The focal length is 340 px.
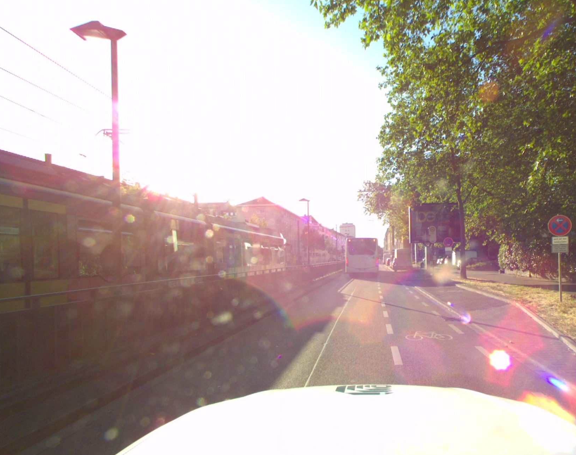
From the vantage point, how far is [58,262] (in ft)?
24.8

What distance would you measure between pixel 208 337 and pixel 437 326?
465 cm

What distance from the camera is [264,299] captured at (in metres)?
11.1

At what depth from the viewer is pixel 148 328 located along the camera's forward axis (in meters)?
5.64

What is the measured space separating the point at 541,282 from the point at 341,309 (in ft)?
44.2

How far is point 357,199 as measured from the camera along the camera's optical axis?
183ft

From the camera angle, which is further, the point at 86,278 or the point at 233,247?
the point at 233,247

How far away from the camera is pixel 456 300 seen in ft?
34.7

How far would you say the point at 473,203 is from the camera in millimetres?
24261

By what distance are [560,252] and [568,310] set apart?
39.0ft

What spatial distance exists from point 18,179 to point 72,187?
44.1 inches

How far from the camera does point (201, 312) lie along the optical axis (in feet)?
23.4

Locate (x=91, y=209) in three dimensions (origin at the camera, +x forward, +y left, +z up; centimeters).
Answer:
(847, 406, 33)

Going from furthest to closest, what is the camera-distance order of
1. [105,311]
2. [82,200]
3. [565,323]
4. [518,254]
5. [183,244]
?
[518,254], [183,244], [82,200], [565,323], [105,311]

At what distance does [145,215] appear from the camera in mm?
10213

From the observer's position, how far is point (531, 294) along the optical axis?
10.0 metres

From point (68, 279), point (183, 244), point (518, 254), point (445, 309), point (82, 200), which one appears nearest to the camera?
point (68, 279)

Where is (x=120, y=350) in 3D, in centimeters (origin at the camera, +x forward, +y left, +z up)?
(503, 217, -164)

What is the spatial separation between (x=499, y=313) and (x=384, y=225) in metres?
64.0

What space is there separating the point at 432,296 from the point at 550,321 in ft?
18.9

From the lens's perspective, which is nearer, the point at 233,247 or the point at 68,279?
the point at 68,279

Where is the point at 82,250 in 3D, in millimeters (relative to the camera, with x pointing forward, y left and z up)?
(8127, 4110, -515)

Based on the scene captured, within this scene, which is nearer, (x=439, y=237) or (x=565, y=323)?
(x=565, y=323)
